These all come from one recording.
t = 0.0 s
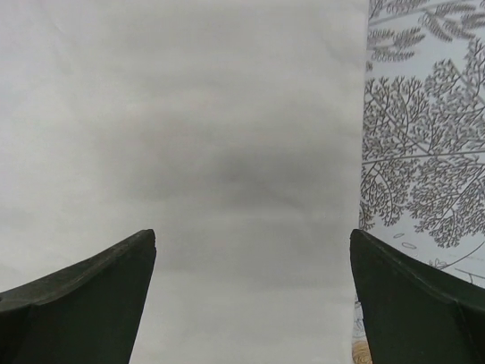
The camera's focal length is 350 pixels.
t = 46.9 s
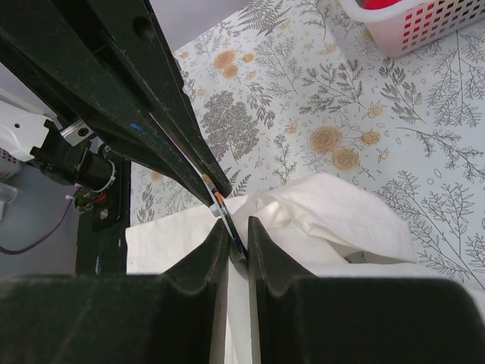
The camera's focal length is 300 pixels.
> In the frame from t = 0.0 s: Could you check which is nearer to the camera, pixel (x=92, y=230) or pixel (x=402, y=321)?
Pixel (x=402, y=321).
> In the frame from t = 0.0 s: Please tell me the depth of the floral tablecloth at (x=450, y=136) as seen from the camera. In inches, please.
Around 6.5 in.
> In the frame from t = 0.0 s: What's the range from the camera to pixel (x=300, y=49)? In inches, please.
Around 6.0 in.
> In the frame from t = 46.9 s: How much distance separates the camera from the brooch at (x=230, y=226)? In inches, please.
Around 5.0 in.
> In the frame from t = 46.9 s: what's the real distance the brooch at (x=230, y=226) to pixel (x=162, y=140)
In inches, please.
Around 1.9 in.
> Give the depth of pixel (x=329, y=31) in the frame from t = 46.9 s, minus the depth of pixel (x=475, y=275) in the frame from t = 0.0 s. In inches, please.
10.1 in.
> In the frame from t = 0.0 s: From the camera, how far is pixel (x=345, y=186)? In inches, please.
Around 7.1 in.
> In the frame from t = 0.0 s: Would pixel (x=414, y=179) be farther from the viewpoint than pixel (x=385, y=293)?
Yep.
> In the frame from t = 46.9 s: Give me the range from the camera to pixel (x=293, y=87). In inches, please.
Around 17.5 in.
